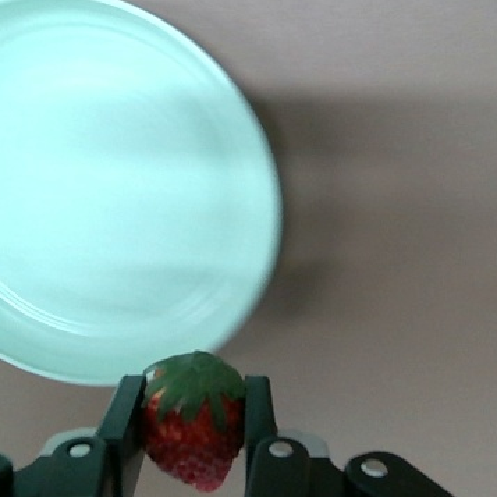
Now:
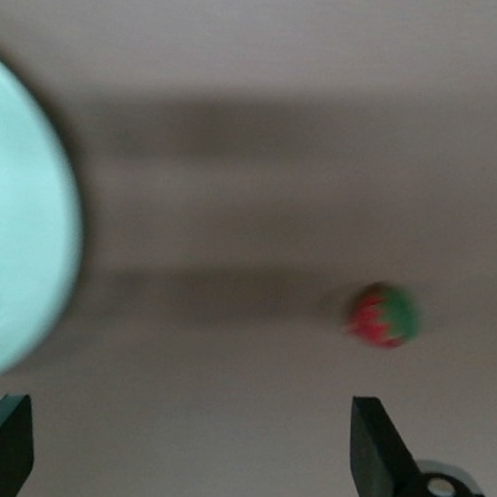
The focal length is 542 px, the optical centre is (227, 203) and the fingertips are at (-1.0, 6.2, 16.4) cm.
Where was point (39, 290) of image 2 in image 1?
[240, 283]
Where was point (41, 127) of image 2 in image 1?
[250, 126]
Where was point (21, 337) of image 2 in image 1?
[219, 328]
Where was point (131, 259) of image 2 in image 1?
[316, 255]
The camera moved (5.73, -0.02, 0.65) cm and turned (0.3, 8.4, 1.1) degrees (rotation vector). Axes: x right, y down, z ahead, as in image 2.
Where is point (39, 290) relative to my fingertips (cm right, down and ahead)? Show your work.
Same point in image 1: (240, 283)
Lens distortion: small
Without the rotation = (240, 283) rotated by (-0.3, -8.4, -1.1) degrees = (162, 287)
Parallax in x = 162 - 39 = 123 px
Pixels from centre = 162 - 227 = -65 px
Depth = (focal length * move right - pixels from centre * move ahead) / parallax = (542 * 5.73 - (-65) * 0.65) / 123 = (3105.66 - (-42.25)) / 123 = 3147.91 / 123 = 25.6 cm
Right of the camera = (x - centre x) * depth / focal length = (39 - 227) * 25.6 / 542 = -8.9 cm
Down from the camera = (y - centre y) * depth / focal length = (290 - 203) * 25.6 / 542 = 4.1 cm
Offset = (right, down, depth) - fingertips = (-8.9, 4.1, 25.6) - (-1.0, 6.2, 16.4) = (-7.9, -2.1, 9.2) cm
If I closed now, would that point be between the fingertips? no
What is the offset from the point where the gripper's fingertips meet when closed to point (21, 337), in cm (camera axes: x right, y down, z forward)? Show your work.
Same point in image 1: (219, 328)
Lens distortion: small
Without the rotation = (219, 328) rotated by (-0.3, -8.4, -1.1) degrees = (141, 334)
Parallax in x = 141 - 21 = 120 px
Pixels from centre = 141 - 227 = -86 px
Depth = (focal length * move right - pixels from centre * move ahead) / parallax = (542 * 5.73 - (-86) * 0.65) / 120 = (3105.66 - (-55.9)) / 120 = 3161.56 / 120 = 26.3 cm
Right of the camera = (x - centre x) * depth / focal length = (21 - 227) * 26.3 / 542 = -10.0 cm
Down from the camera = (y - centre y) * depth / focal length = (337 - 203) * 26.3 / 542 = 6.5 cm
Offset = (right, down, depth) - fingertips = (-10.0, 6.5, 26.3) - (-1.0, 6.2, 16.4) = (-9.0, 0.3, 9.9) cm
If I closed now, would that point be between the fingertips? no
